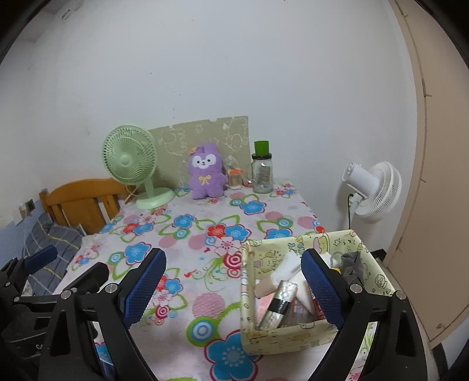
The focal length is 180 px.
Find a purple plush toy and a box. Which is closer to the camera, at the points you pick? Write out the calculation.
Purple plush toy: pixel (207, 180), depth ≈ 65.2 cm
Box: pixel (263, 256), depth ≈ 28.2 cm
Comparison: 28.2 < 65.2
Closer: box
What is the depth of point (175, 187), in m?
0.81
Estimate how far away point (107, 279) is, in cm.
12.0
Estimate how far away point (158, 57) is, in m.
0.54
